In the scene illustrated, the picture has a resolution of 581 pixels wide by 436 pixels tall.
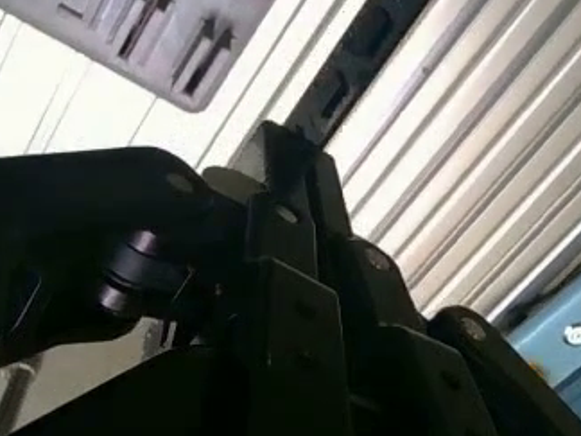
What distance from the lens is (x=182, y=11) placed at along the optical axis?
0.342 meters

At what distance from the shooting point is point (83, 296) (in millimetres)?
103

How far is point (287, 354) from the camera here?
0.268 feet

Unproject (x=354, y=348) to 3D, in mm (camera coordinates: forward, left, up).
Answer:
(108, -9, -20)

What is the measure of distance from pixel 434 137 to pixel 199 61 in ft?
0.457

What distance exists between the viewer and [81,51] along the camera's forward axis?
351 mm

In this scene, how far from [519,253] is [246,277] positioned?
37.0cm

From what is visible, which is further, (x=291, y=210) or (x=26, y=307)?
(x=291, y=210)

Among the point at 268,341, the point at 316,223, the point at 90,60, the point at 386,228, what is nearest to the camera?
the point at 268,341

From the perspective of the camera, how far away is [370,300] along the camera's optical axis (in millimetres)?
110

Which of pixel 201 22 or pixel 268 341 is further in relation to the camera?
pixel 201 22

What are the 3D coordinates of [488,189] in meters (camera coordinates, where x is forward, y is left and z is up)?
(0.419, -0.115, 0.017)

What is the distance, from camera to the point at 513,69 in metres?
0.380

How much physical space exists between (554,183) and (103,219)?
14.37 inches

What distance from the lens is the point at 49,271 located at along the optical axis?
0.307 ft

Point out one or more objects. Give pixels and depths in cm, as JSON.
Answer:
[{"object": "stick", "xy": [386, 9], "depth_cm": 13.8}]

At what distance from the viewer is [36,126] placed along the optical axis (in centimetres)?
38.0

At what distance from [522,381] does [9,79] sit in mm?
330
